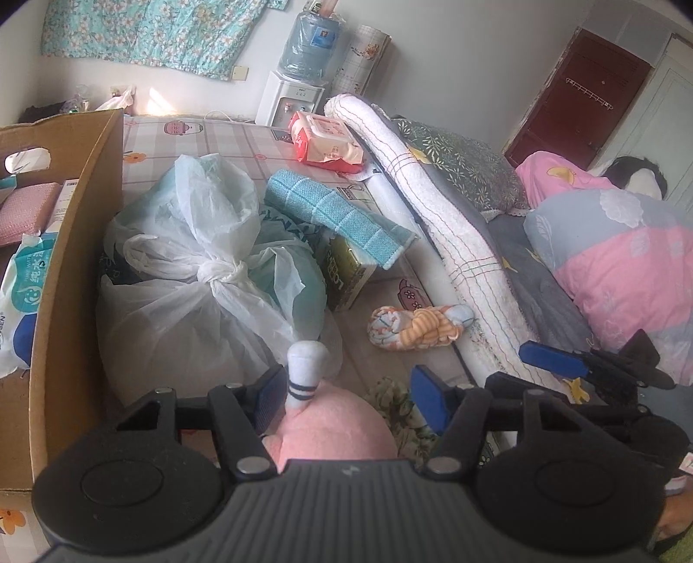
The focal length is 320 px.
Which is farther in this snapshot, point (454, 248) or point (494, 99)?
point (494, 99)

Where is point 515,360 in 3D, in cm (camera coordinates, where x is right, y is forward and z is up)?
(18.7, 32.7, -7.0)

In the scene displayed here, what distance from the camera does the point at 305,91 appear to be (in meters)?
1.476

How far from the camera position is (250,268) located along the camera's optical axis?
21.9 centimetres

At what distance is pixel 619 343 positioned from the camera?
42.6cm

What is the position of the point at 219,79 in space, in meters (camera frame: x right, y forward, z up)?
(-0.729, 1.421, 1.235)

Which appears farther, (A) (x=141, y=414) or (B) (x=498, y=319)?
(B) (x=498, y=319)

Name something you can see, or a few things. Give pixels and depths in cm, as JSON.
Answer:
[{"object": "bed", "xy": [243, 147], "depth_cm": 49.7}, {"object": "cardboard box", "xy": [74, 269], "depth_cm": 15.1}]

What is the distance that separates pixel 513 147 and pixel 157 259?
321.1cm

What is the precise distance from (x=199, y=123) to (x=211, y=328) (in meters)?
0.509

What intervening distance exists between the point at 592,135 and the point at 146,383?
3.049 meters

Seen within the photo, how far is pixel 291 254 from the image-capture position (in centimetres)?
23.3

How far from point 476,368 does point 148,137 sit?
0.616 metres

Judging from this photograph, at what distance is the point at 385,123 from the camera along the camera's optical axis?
55.5 centimetres

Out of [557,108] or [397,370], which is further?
[557,108]

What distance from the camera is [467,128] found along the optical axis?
7.594ft

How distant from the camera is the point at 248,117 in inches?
66.63

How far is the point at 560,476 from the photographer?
0.161 ft
